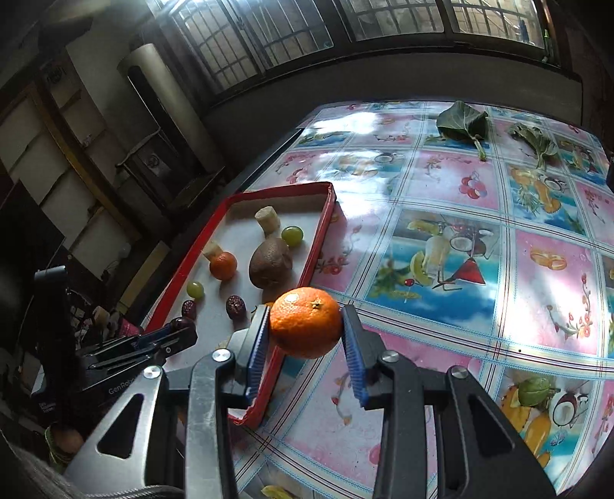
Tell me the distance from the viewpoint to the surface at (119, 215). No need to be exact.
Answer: 150 cm
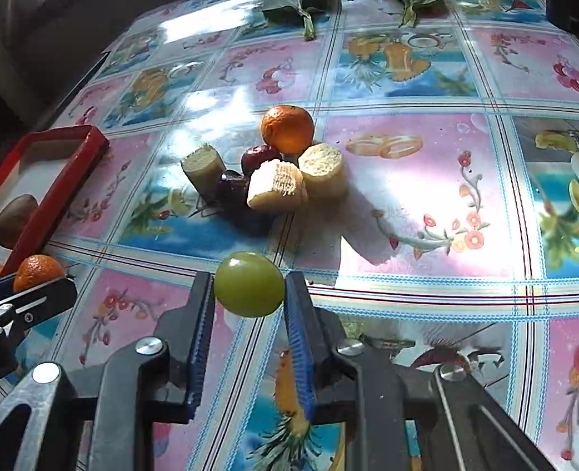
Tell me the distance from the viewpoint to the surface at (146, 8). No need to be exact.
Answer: 117 cm
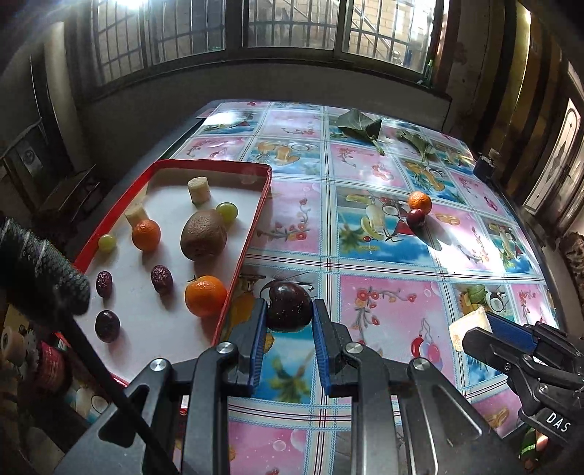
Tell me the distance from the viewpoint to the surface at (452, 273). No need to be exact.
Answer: 23 cm
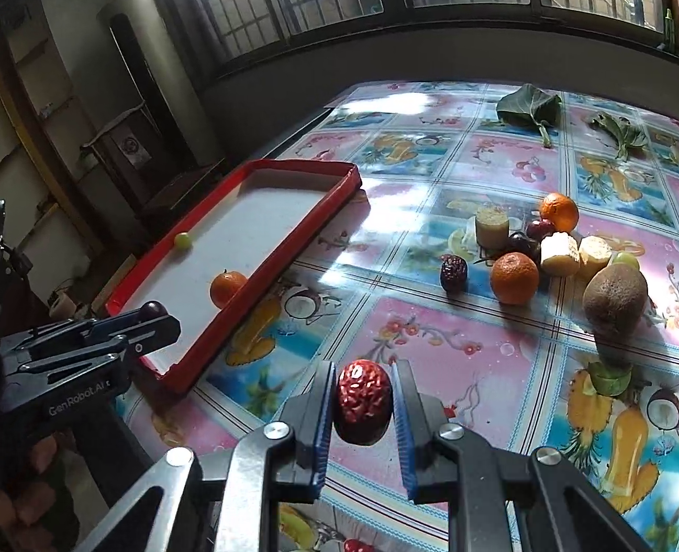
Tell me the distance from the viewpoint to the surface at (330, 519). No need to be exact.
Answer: 14 cm
